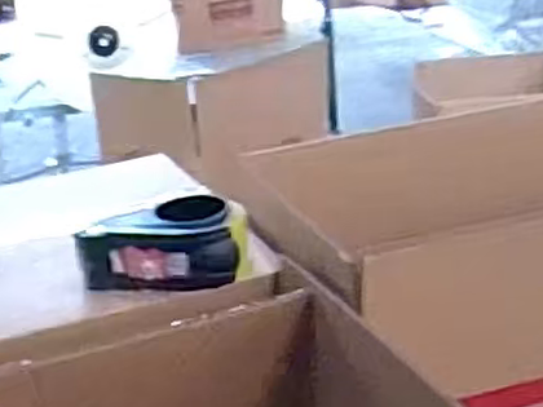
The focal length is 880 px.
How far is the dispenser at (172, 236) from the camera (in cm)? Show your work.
Edges: (78, 261), (247, 234)
True size: about 16.4 cm
Apparent size = sqrt((247 - 78)^2 + (261 - 234)^2) = 171 px
Depth = focal length * true size / apparent size = 880 * 16.4 / 171 = 84.4 cm
